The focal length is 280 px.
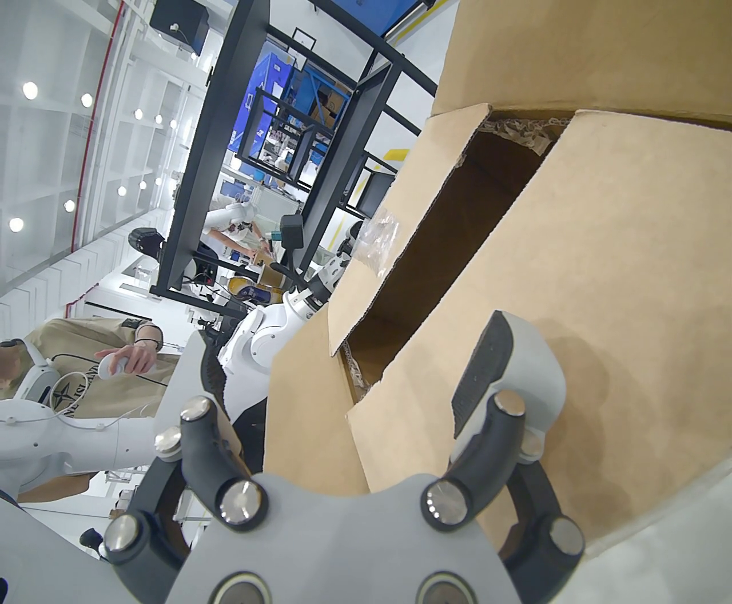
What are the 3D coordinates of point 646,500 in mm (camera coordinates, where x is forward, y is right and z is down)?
(72, 84, 57)

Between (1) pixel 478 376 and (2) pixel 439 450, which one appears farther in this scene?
(2) pixel 439 450

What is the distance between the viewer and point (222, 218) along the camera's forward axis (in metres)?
1.400

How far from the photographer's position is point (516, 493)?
77mm

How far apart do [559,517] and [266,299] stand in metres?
0.973

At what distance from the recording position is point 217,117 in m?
0.627

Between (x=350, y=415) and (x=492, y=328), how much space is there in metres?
0.154

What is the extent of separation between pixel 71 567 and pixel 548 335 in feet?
1.924

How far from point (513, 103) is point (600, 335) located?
158mm

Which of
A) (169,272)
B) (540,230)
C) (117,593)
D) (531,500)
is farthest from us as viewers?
(169,272)

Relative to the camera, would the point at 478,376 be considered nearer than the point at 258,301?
Yes

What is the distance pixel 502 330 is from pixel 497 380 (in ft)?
0.061

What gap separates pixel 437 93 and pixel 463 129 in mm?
91

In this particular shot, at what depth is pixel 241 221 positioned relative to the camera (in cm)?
153.1

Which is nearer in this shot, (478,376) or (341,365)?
(478,376)

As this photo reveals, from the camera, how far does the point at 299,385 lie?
0.288 meters

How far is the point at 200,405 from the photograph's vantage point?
3.18 inches

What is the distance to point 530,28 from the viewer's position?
15.0 centimetres

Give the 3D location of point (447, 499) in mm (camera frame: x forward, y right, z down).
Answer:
(56, 19, 40)

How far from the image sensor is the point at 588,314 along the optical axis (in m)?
0.100

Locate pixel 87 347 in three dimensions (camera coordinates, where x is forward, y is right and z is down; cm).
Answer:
(77.4, -78.4, 12.5)

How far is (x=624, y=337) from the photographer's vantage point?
88 mm

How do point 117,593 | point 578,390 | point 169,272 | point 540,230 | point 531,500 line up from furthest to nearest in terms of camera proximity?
1. point 169,272
2. point 117,593
3. point 540,230
4. point 578,390
5. point 531,500
